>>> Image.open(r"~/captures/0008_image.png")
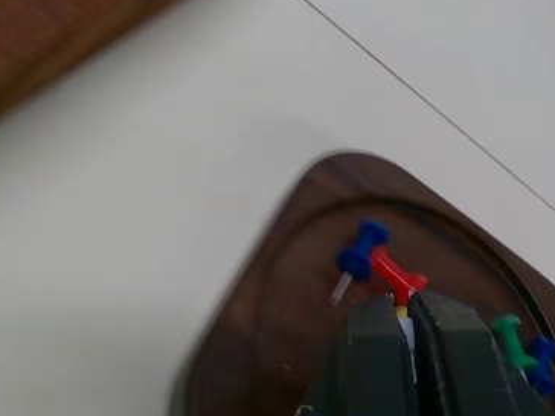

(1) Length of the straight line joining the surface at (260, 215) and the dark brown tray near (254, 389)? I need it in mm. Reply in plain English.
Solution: Measured in 3D, the distance from the surface at (260, 215) to the dark brown tray near (254, 389) is 44 millimeters.
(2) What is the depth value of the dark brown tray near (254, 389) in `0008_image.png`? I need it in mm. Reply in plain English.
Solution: The camera is separated from the dark brown tray near (254, 389) in `0008_image.png` by 117 millimeters.
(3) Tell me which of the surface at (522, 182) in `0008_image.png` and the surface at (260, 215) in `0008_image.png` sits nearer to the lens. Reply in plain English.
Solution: Depth-wise, of the surface at (522, 182) in `0008_image.png` and the surface at (260, 215) in `0008_image.png`, the nearer is the surface at (260, 215) in `0008_image.png`.
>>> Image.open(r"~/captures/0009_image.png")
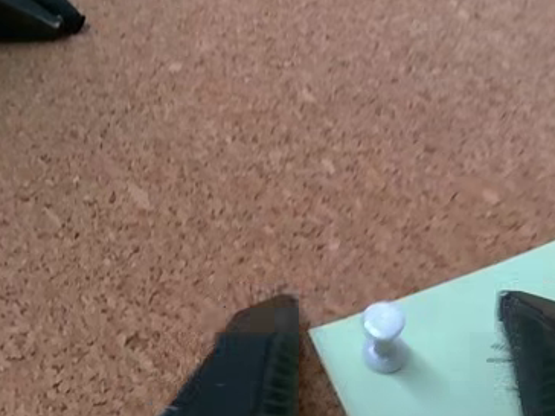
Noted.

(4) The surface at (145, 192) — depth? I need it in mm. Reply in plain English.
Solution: The surface at (145, 192) sits 132 millimeters from the camera.
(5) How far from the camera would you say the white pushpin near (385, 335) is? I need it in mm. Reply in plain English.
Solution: The white pushpin near (385, 335) is at a depth of 90 millimeters.
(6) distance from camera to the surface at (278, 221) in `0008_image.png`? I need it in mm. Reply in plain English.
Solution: In camera coordinates, the surface at (278, 221) in `0008_image.png` has a depth of 141 millimeters.
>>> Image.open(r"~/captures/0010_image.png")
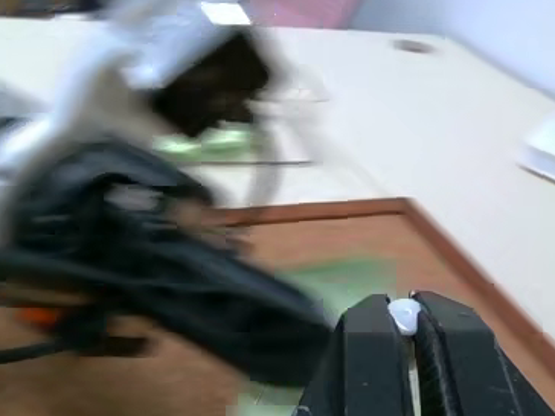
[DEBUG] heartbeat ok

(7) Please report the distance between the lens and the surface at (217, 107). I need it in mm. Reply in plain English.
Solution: The picture puts the surface at (217, 107) at a depth of 191 millimeters.
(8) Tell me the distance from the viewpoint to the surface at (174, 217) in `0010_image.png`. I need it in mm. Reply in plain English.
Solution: The surface at (174, 217) in `0010_image.png` sits 169 millimeters from the camera.
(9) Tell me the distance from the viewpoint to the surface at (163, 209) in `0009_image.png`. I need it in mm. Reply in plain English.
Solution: The surface at (163, 209) in `0009_image.png` is at a depth of 128 millimeters.
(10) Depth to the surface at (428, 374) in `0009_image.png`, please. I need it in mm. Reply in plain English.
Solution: The surface at (428, 374) in `0009_image.png` appears at a camera distance of 98 millimeters.
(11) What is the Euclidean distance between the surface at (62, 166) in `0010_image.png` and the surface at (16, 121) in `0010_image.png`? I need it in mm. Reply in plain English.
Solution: The Euclidean distance from the surface at (62, 166) in `0010_image.png` to the surface at (16, 121) in `0010_image.png` measures 27 millimeters.
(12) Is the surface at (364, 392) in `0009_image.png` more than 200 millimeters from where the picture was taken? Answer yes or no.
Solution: no
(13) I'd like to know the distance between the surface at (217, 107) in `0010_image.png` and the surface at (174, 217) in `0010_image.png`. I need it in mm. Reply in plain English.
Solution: Measured in 3D, the distance from the surface at (217, 107) in `0010_image.png` to the surface at (174, 217) in `0010_image.png` is 41 millimeters.
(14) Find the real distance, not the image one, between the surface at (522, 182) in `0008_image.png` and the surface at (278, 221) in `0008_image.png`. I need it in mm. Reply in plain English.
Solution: The surface at (522, 182) in `0008_image.png` and the surface at (278, 221) in `0008_image.png` are 118 millimeters apart.
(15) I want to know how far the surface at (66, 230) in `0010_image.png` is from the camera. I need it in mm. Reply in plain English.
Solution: The picture puts the surface at (66, 230) in `0010_image.png` at a depth of 169 millimeters.
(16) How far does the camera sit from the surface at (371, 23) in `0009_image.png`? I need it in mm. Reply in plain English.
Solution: The distance from the camera to the surface at (371, 23) in `0009_image.png` comes out to 175 millimeters.
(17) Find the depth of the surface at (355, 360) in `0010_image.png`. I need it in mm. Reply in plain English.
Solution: The estimated depth of the surface at (355, 360) in `0010_image.png` from the camera is 72 millimeters.
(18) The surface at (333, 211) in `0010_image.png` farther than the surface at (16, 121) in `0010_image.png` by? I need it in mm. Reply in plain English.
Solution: The offset in depth of the surface at (333, 211) in `0010_image.png` relative to the surface at (16, 121) in `0010_image.png` is 215 millimeters.
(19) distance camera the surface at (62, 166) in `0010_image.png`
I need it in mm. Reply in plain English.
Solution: Measured from the camera, the surface at (62, 166) in `0010_image.png` is 177 millimeters away.
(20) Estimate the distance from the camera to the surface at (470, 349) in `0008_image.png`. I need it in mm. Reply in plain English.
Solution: The estimated depth of the surface at (470, 349) in `0008_image.png` from the camera is 70 millimeters.
